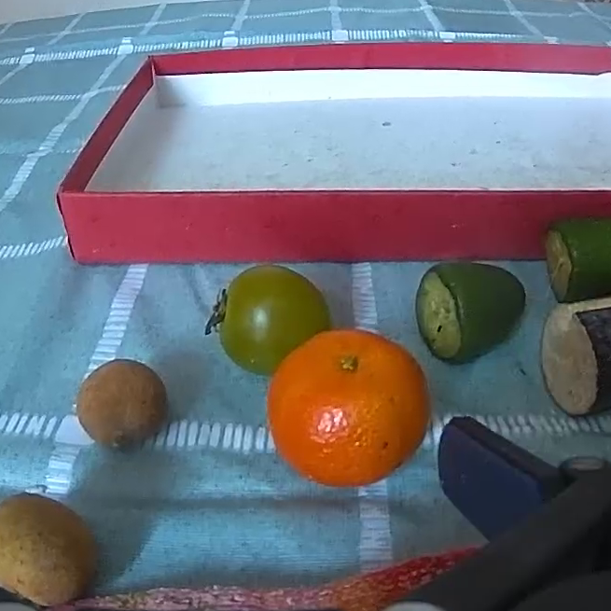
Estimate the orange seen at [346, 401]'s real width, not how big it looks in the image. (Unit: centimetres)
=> 4.3 centimetres
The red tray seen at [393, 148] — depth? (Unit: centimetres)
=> 35.3 centimetres
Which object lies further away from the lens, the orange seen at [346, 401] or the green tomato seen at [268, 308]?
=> The green tomato
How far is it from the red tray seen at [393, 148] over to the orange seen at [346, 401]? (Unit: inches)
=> 8.4 inches
